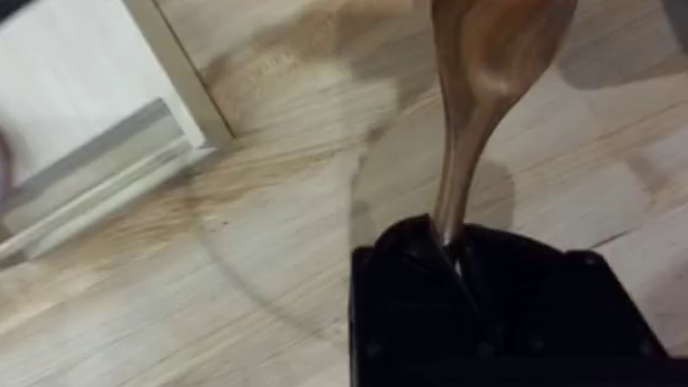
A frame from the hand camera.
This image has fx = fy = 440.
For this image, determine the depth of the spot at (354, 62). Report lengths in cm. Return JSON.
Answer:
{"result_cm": 29.6}
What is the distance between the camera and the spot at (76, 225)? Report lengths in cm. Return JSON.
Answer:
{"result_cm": 31.3}
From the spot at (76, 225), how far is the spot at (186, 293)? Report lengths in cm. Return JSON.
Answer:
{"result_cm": 9.1}
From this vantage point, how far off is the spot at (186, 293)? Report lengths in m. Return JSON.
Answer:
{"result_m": 0.325}
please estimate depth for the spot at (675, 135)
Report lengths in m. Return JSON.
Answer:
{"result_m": 0.290}
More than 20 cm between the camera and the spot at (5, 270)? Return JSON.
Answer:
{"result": true}
